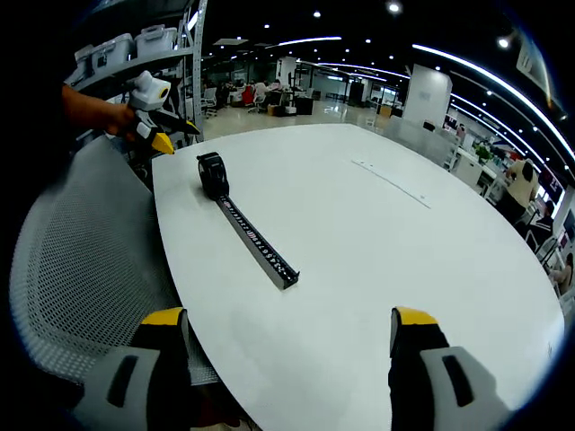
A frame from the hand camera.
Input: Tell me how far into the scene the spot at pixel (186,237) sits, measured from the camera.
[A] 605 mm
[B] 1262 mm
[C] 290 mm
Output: [C]
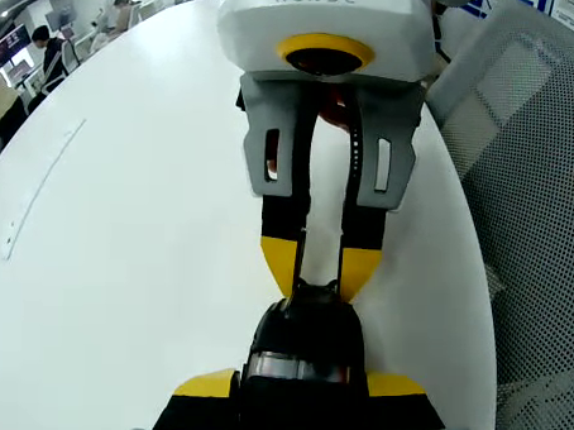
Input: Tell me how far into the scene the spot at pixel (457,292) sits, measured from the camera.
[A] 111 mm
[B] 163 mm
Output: [B]
